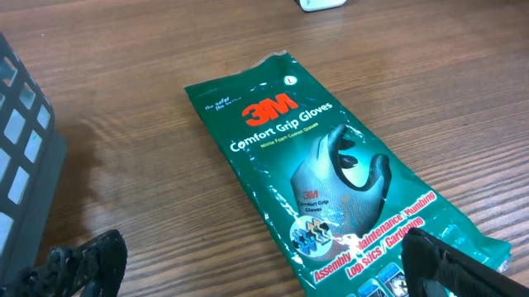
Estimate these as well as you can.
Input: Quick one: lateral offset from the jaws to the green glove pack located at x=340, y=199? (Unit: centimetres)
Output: Roughly 6.1 centimetres to the right for the green glove pack located at x=340, y=199.
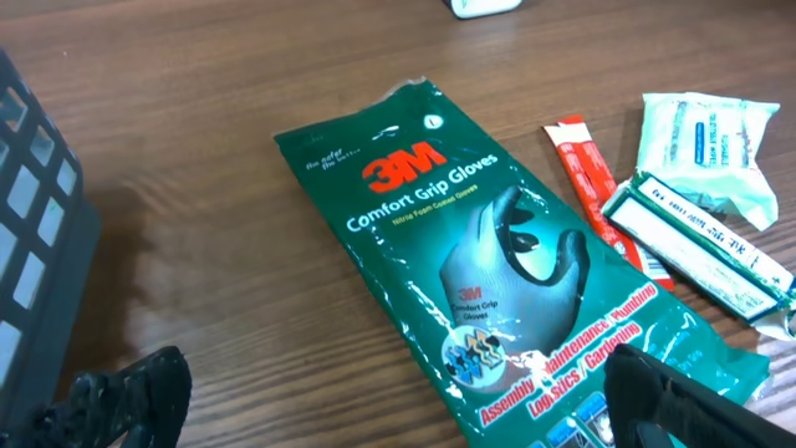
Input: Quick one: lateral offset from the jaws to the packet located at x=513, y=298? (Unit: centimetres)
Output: Roughly 6.1 centimetres to the right for the packet located at x=513, y=298.
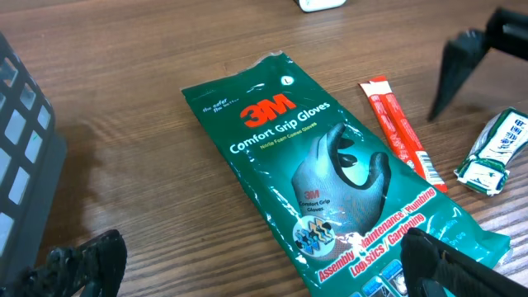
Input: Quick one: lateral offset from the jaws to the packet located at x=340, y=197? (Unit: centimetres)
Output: Roughly 6.1 centimetres to the right for the packet located at x=340, y=197.
